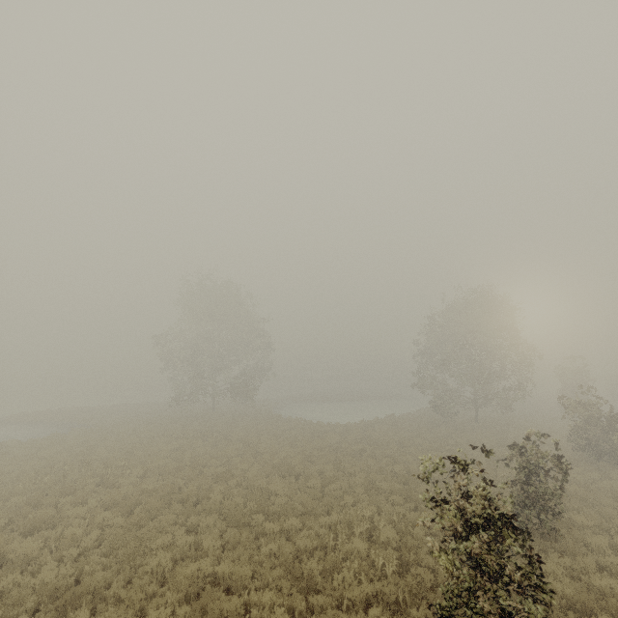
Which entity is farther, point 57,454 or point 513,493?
point 57,454

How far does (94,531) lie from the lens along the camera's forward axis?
1014cm

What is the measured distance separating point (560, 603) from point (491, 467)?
9.99 m

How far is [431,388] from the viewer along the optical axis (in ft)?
111

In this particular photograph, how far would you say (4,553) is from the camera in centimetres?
929

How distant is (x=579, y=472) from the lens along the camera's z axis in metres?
16.7

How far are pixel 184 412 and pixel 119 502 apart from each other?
1045 inches

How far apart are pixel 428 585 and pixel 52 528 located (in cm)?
1302

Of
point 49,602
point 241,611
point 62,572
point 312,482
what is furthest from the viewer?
point 312,482

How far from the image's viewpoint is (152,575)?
27.8 feet

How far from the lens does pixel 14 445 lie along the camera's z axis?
872 inches

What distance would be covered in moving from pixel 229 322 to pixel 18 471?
25217mm

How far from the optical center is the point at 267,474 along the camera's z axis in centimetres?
1697

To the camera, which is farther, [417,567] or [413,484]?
[413,484]

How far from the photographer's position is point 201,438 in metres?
24.2

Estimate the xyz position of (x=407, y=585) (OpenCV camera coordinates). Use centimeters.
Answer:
(238, 666, 743)

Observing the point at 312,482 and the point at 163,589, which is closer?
the point at 163,589

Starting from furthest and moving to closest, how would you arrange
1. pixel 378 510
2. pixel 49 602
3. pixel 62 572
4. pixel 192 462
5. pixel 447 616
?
pixel 192 462 > pixel 378 510 > pixel 62 572 > pixel 49 602 > pixel 447 616
